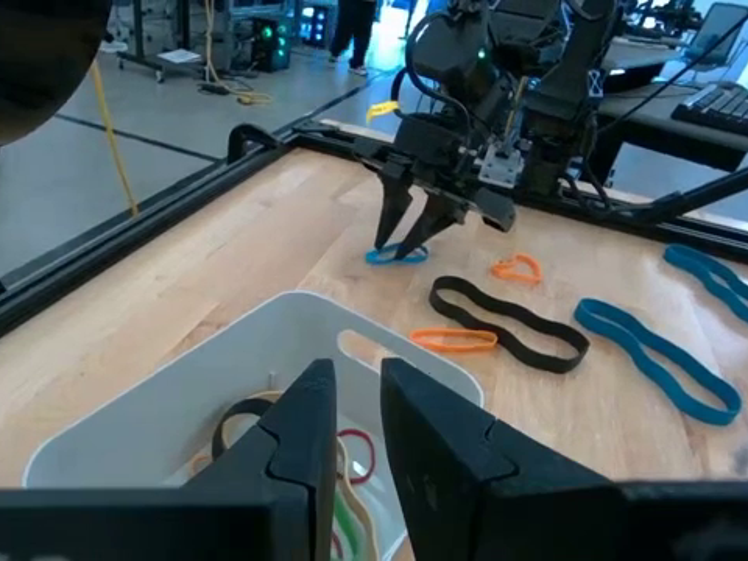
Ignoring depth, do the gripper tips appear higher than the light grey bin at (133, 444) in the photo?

yes

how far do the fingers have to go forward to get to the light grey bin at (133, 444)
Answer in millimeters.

114 millimeters

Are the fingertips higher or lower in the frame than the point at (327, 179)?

lower

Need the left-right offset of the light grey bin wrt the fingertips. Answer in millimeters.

left by 98 millimeters

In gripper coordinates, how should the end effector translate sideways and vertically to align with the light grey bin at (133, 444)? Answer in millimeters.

left by 98 millimeters / down by 106 millimeters

